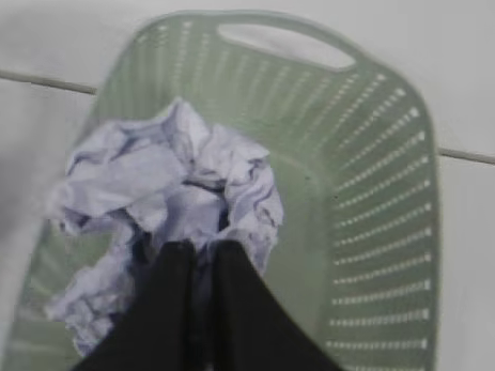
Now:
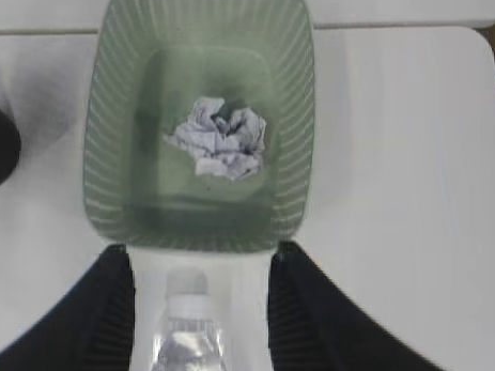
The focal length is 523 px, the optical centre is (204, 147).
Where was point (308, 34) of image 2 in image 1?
[425, 161]
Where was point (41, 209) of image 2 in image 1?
out of view
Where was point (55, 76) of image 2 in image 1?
[3, 144]
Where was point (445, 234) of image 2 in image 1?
out of view
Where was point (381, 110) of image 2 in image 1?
[474, 279]
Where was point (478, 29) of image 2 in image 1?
out of view
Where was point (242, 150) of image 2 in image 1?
hidden
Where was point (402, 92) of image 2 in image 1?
out of view
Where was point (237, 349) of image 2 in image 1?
out of view
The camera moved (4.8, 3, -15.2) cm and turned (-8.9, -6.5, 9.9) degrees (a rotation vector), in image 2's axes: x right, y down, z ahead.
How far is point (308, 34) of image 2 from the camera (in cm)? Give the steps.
Match in image 1: (425, 161)
Lens distortion: small
Corrected for the turn = (425, 161) rotated by (8.9, 6.5, -9.9) degrees = (494, 32)
Shift in x = 494 - 308 = 186 px
Pixels from centre = 494 - 204 = 290 px
Depth = (focal length × move right - pixels from centre × move ahead) / shift = (523 × 4.8 - 290 × (-15.2)) / 186 = (2510.4 - (-4408)) / 186 = 6918.4 / 186 = 37.2 cm
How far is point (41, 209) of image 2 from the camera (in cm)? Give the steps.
Match in image 1: out of view, so can't triangulate
Depth ≈ 42.8 cm
